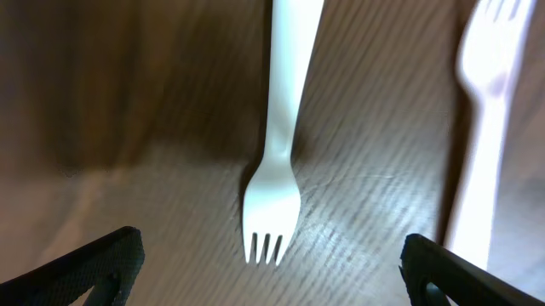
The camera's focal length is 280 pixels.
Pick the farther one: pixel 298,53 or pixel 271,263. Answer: Pixel 271,263.
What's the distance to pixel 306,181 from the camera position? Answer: 5.3 inches.
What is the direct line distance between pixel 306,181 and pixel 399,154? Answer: 1.9 inches.
